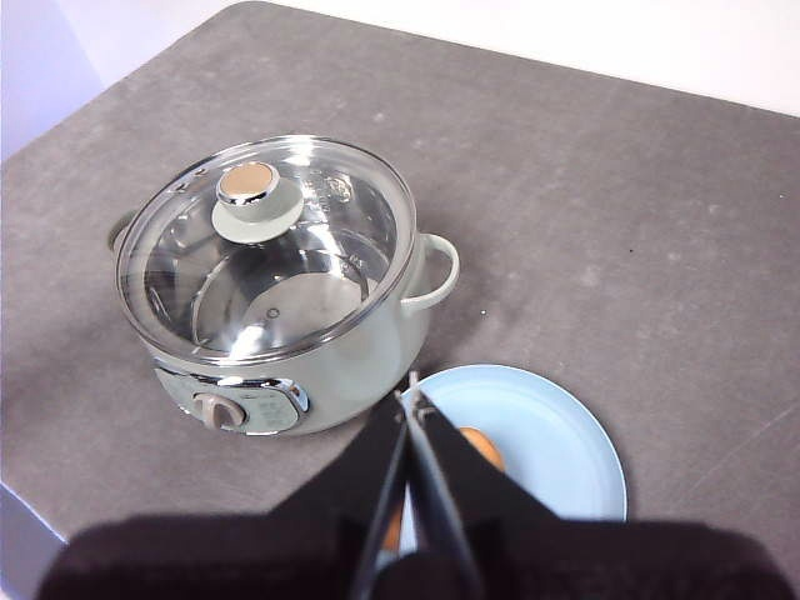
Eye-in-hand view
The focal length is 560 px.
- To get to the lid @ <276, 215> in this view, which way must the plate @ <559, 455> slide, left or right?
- Left.
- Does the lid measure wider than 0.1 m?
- Yes.
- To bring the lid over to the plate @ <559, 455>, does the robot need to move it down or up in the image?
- Down.
